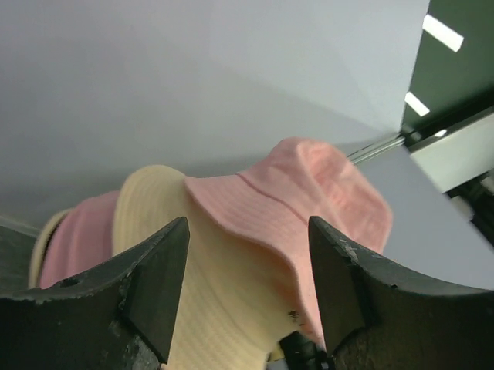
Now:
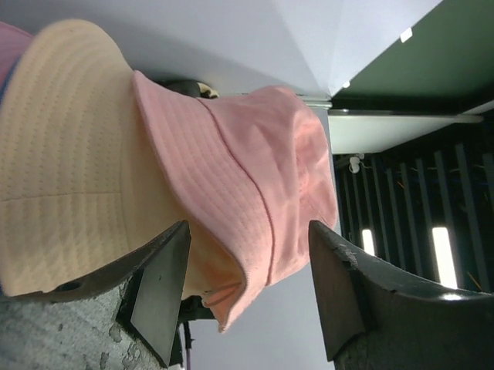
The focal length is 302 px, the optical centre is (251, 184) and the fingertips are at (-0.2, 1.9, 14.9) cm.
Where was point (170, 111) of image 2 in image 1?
[208, 185]
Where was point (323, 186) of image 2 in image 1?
[358, 190]
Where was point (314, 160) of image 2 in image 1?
[337, 172]
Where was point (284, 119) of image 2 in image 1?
[290, 152]
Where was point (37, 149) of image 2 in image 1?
[135, 237]
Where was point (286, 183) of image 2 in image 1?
[310, 193]
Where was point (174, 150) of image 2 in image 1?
[215, 204]
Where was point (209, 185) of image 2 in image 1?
[245, 214]
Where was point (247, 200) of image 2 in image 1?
[277, 213]
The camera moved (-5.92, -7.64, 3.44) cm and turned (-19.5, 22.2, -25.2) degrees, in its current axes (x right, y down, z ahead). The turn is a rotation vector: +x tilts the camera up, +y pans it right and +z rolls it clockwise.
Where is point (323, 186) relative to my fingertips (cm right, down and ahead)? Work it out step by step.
Match in image 1: (358, 190)
Lens distortion: small
With the camera's turn undone = (358, 190) rotated by (19.5, -22.2, 25.2) degrees = (251, 108)
Parallax in y = 108 - 186 = -78 px
Pixels from centre = 108 - 184 = -76 px
Depth = (focal length · move down - pixels from centre · move ahead) / parallax = (302 · (-7.64) - (-76) · 3.44) / (-78) = (-2307.28 - (-261.44)) / (-78) = -2045.84 / (-78) = 26.2 cm
Right of the camera = (x - centre x) · depth / focal length = (323 - 251) · 26.2 / 302 = 6.2 cm
Down from the camera = (y - centre y) · depth / focal length = (186 - 184) · 26.2 / 302 = 0.2 cm
From the fingertips = (right, down, depth) - fingertips = (6.2, 0.2, 26.2) - (-0.2, 1.9, 14.9) = (6.4, -1.7, 11.3) cm
Would closing now pinch that exact spot? no
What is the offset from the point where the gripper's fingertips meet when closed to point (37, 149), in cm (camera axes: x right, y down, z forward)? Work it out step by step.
Match in image 1: (135, 237)
Lens distortion: small
With the camera's turn undone = (135, 237) rotated by (19.5, -22.2, 25.2) degrees = (-28, 31)
Parallax in y = 31 - 149 = -118 px
Pixels from centre = 31 - 184 = -153 px
Depth = (focal length · move down - pixels from centre · move ahead) / parallax = (302 · (-7.64) - (-153) · 3.44) / (-118) = (-2307.28 - (-526.32)) / (-118) = -1780.96 / (-118) = 15.1 cm
Right of the camera ≈ -10.9 cm
Down from the camera ≈ -1.8 cm
From the fingertips = (right, down, depth) - fingertips = (-10.9, -1.8, 15.1) - (-0.2, 1.9, 14.9) = (-10.7, -3.7, 0.2) cm
Would closing now pinch that exact spot? no
